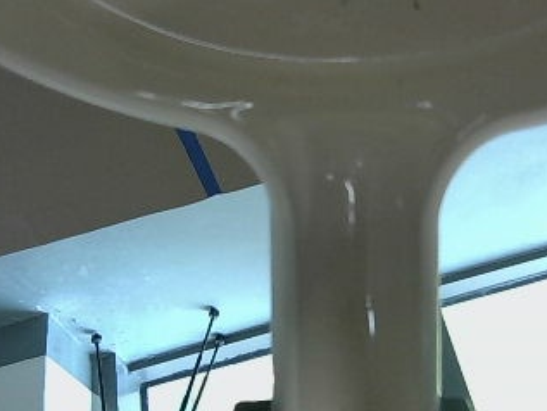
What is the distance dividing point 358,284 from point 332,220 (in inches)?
0.47

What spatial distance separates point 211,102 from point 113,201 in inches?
15.04

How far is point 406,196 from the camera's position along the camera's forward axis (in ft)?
0.46

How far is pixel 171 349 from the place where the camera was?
6.615 ft

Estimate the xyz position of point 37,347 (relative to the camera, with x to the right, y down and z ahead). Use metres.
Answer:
(-0.518, 0.313, 1.771)

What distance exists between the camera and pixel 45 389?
168.9 cm

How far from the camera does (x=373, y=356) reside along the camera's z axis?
0.438 feet

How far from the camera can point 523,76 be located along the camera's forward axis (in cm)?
16.9

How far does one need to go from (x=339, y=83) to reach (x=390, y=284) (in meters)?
0.05

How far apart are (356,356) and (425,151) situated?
38mm

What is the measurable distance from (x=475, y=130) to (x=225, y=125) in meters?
0.04

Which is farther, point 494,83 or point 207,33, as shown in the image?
point 207,33

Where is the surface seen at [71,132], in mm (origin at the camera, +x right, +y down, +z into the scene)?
(-117, -42, 474)

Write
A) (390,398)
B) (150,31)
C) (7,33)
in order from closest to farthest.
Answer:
(390,398) < (7,33) < (150,31)

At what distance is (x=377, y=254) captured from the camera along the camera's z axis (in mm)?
137

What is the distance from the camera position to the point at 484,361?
6.419ft

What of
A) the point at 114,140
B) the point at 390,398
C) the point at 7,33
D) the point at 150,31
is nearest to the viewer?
the point at 390,398

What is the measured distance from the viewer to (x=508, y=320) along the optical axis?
2.01 metres

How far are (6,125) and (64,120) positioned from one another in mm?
32

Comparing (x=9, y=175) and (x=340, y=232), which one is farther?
(x=9, y=175)

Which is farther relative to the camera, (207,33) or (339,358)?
(207,33)

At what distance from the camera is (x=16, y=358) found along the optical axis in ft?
5.79

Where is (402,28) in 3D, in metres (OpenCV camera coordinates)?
(0.031, -0.042, 0.194)
